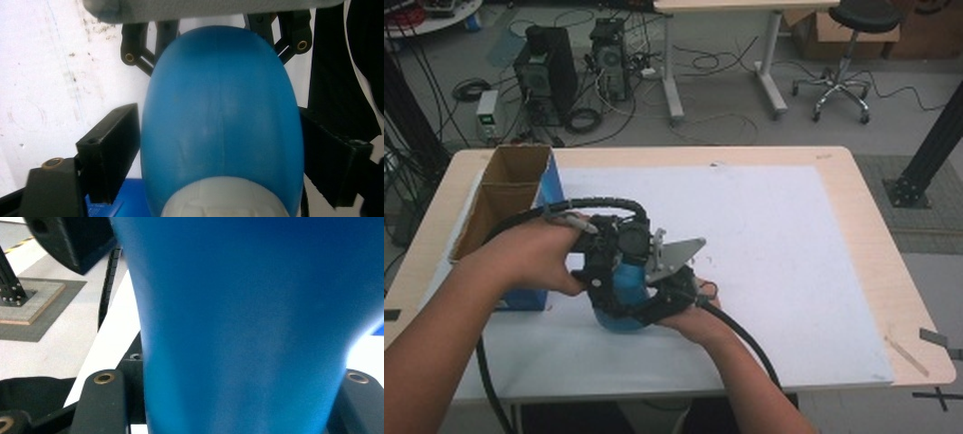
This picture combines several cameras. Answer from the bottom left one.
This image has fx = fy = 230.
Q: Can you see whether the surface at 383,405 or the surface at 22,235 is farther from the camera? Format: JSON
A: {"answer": "surface at 22,235"}
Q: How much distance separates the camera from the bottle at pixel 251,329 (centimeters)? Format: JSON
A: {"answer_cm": 4.4}
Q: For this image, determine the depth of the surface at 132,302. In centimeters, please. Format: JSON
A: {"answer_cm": 29.8}
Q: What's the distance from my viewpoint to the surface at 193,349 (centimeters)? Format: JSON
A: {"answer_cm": 4.9}
